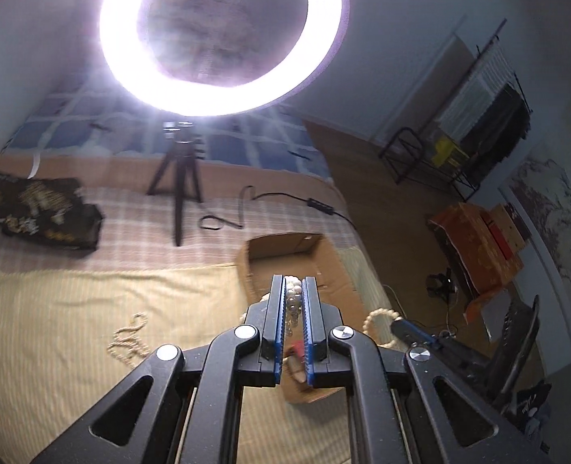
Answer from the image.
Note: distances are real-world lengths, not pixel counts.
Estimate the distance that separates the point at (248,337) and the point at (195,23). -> 28.3 cm
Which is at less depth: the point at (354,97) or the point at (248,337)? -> the point at (248,337)
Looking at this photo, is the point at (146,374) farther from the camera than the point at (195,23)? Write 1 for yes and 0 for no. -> 0
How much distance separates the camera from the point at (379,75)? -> 154.1 cm
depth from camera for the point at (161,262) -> 36.6 cm
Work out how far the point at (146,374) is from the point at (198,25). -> 29.1 cm
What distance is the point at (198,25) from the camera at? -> 18.4 cm
